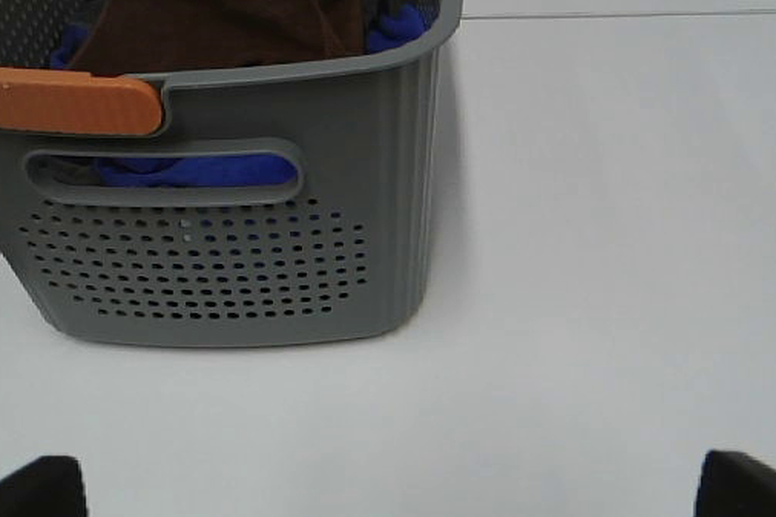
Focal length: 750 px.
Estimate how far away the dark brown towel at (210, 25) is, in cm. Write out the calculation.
Physical size: about 18.2 cm
Opposite edges: (95, 25), (364, 25)
Apparent size = 364 - 95 = 269 px
Distance from the camera = focal length * physical size / apparent size = 750 * 18.2 / 269 = 50.7 cm
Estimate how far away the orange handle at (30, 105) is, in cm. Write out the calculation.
Physical size: about 2.5 cm
Opposite edges: (29, 130), (34, 69)
Apparent size = sqrt((34 - 29)^2 + (130 - 69)^2) = 61 px
Distance from the camera = focal length * physical size / apparent size = 750 * 2.5 / 61 = 30.7 cm
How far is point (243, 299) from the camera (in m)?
0.405
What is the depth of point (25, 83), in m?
0.296
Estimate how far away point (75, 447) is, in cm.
40.8
